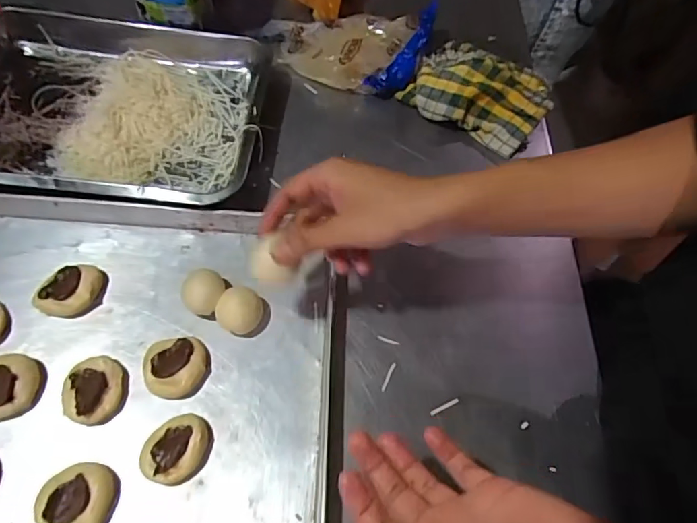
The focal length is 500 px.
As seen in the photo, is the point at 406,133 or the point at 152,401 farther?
the point at 406,133

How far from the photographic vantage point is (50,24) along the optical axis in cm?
60.1

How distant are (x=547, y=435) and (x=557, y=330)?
0.095 m

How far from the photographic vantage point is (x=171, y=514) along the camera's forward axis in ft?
1.274

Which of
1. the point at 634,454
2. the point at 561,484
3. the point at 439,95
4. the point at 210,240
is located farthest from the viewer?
the point at 439,95

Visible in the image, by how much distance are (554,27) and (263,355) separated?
858mm

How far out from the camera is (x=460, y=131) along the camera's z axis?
608 mm

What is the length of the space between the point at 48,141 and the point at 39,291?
0.198 meters

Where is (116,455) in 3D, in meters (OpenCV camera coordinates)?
(-0.188, 0.157, 0.405)

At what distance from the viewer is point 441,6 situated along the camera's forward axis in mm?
925

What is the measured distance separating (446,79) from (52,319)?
488 mm

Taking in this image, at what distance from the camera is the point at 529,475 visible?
42.2cm

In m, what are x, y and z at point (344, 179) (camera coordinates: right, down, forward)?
(-0.003, -0.062, 0.377)

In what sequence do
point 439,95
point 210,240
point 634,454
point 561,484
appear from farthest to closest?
point 439,95
point 210,240
point 561,484
point 634,454

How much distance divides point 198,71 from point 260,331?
0.354 m

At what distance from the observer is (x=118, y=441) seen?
1.348 feet

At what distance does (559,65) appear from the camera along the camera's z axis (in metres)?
1.030

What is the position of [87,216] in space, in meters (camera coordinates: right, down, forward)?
(-0.265, -0.046, 0.509)

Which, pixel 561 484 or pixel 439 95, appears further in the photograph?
pixel 439 95

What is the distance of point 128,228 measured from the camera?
50.9 cm

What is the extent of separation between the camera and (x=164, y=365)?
433 mm

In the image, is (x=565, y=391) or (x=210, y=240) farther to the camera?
(x=210, y=240)

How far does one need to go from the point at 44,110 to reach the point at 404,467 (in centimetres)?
55.2
